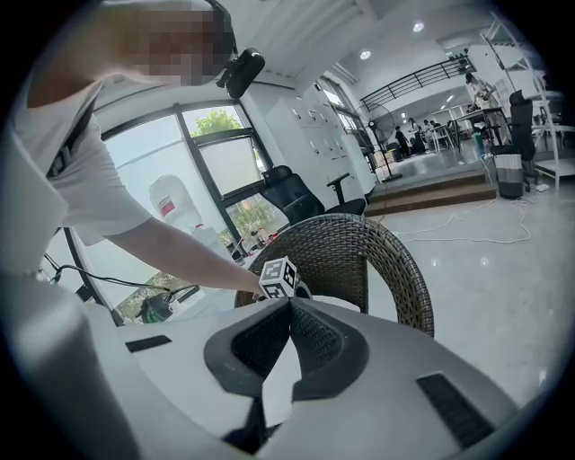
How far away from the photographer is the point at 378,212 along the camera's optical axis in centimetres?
175.8

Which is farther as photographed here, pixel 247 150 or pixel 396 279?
pixel 247 150

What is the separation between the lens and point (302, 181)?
145.6 cm

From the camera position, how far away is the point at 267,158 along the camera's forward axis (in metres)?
1.84

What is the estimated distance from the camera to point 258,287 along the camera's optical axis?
1.081 feet

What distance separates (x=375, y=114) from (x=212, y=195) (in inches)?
288.15

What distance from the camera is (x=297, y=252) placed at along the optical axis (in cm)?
46.3

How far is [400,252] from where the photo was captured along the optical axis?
17.6 centimetres

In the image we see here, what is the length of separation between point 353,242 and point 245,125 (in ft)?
7.53

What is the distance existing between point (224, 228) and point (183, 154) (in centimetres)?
102.0

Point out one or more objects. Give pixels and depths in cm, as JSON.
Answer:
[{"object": "chair", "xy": [359, 243], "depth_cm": 28.2}]

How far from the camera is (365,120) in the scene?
477.9cm

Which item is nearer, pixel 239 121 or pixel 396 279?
pixel 396 279

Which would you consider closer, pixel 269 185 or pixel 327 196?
pixel 269 185

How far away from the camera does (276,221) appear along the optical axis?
1.96m

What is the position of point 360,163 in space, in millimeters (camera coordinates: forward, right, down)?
(1980, 1178, -1116)

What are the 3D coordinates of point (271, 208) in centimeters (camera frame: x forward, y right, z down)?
(192.8, -26.1, -30.4)

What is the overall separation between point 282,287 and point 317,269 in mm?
173
